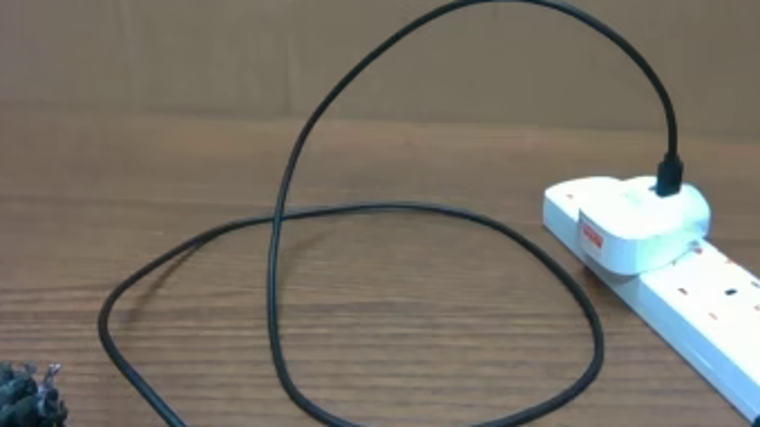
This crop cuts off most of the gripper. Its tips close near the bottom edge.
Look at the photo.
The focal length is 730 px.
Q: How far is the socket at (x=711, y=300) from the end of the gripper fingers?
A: 0.311 meters
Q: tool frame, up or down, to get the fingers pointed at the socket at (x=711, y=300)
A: down
